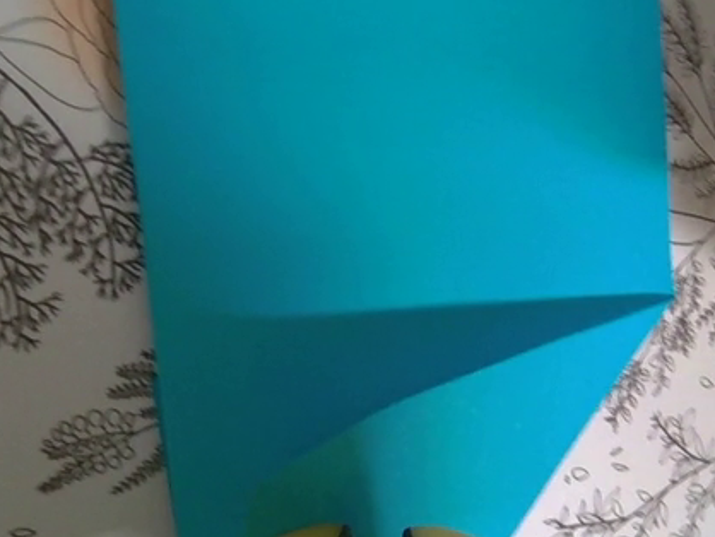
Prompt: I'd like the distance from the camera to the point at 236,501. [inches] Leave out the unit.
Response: 4.3

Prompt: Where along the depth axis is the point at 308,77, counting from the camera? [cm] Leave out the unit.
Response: 11.4

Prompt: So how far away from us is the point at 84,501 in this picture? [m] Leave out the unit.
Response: 0.099

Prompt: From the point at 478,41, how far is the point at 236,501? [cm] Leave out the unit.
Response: 9.6

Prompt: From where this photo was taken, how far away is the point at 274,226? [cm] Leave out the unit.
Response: 11.1

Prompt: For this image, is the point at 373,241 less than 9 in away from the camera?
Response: Yes

